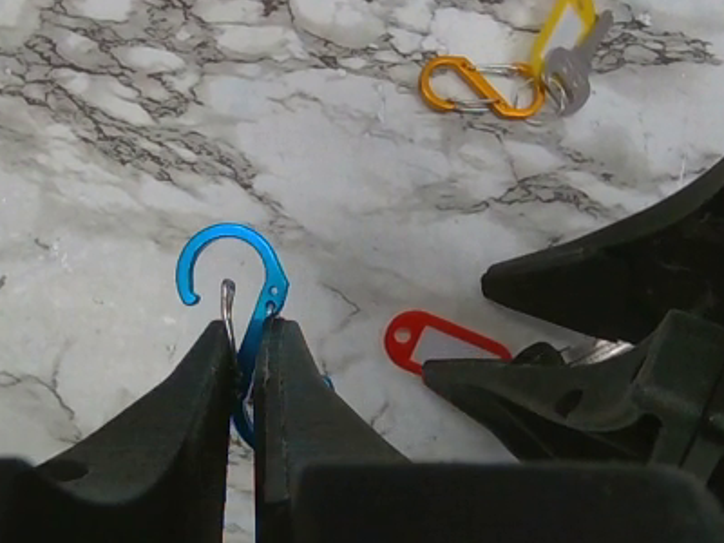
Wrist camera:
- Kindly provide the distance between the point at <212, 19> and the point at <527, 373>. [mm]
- About 177 millimeters, straight-line.
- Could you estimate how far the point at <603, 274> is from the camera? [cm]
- Roughly 22.6 centimeters from the viewpoint.
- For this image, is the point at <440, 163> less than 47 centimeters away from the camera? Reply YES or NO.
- YES
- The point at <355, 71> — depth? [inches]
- 11.0 inches or so.
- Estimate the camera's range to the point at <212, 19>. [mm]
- Its depth is about 270 millimeters.
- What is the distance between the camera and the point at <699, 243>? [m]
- 0.199 meters or so.
